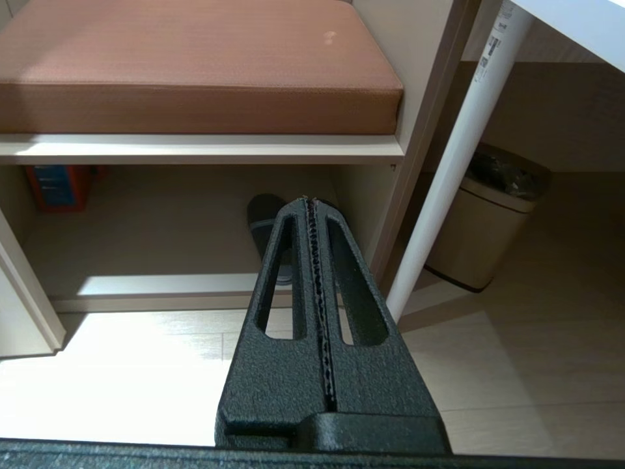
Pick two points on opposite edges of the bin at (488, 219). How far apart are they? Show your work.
Real span ≈ 32.7 cm
Endpoints: (459, 286), (517, 156)
Span in pixels = √((517 − 459)² + (286 − 156)²) = 142 px
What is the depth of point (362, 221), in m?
0.91
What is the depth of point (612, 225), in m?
1.19
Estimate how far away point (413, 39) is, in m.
0.63
